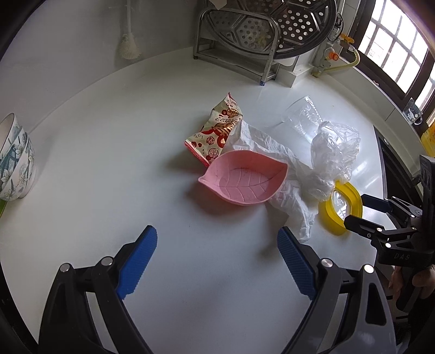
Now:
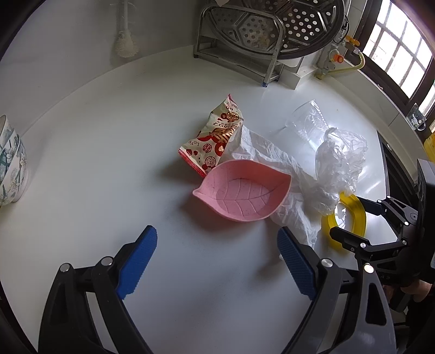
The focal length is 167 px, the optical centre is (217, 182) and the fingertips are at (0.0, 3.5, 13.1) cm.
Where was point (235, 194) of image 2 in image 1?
[237, 182]
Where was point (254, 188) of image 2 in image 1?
[254, 177]
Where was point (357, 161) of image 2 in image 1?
[351, 151]
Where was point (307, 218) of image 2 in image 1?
[304, 203]
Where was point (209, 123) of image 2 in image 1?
[211, 118]
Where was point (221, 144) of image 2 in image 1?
[223, 136]
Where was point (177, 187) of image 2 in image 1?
[183, 176]
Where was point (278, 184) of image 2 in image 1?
[276, 172]
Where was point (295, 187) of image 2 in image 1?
[292, 175]
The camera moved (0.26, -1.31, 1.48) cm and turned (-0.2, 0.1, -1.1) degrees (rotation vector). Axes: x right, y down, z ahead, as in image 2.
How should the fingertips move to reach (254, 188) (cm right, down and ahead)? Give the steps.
Same point in image 1: (254, 177)
Lens distortion: too large to triangulate
Estimated depth ≈ 17.5 cm
Right of the camera = (x − centre x) × depth ÷ focal length = (254 − 217) × 17.5 ÷ 167 = 3.9 cm
Down from the camera = (y − centre y) × depth ÷ focal length = (188 − 182) × 17.5 ÷ 167 = 0.6 cm
From the fingertips = (right, down, depth) − fingertips = (3.9, 0.6, 17.5) − (0.0, 3.5, 13.1) = (3.9, -2.9, 4.4) cm
Between the fingers? no
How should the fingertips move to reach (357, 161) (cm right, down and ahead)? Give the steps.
Same point in image 1: (351, 151)
Lens distortion: too large to triangulate
Estimated depth ≈ 16.3 cm
Right of the camera ≈ 18.7 cm
Down from the camera ≈ -2.8 cm
From the fingertips = (right, down, depth) − fingertips = (18.7, -2.8, 16.3) − (0.0, 3.5, 13.1) = (18.7, -6.3, 3.2) cm
Between the fingers? no
